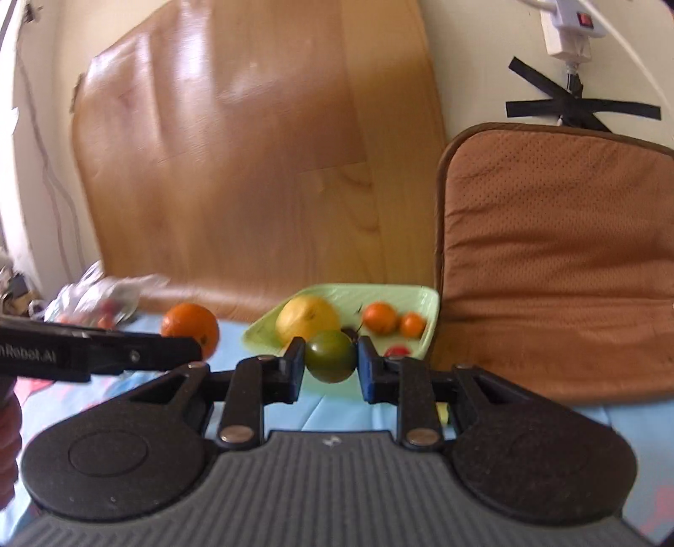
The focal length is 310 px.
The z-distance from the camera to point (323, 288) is 40.7cm.
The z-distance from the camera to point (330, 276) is 42.0cm.
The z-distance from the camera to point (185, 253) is 49.9cm.
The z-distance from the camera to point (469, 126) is 28.8cm.
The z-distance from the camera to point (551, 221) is 26.8cm.
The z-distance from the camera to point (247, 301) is 47.2cm.
